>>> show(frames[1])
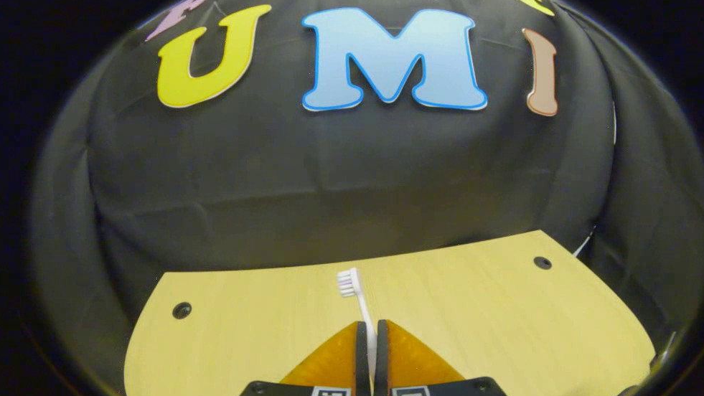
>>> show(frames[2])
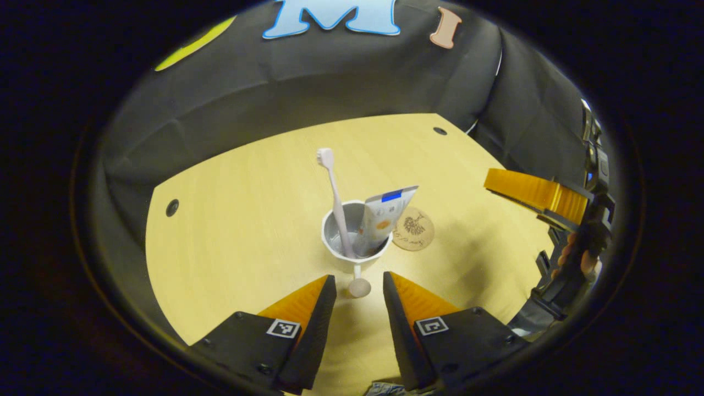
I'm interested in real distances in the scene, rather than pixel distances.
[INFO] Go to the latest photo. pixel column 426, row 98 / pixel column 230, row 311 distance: 91.7 cm
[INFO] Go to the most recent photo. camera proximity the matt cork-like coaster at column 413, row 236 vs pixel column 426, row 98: the matt cork-like coaster at column 413, row 236
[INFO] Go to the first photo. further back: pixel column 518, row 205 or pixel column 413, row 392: pixel column 518, row 205
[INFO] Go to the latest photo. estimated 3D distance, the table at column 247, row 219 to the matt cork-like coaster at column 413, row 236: 30.5 cm
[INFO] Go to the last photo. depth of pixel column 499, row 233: 30.7 cm
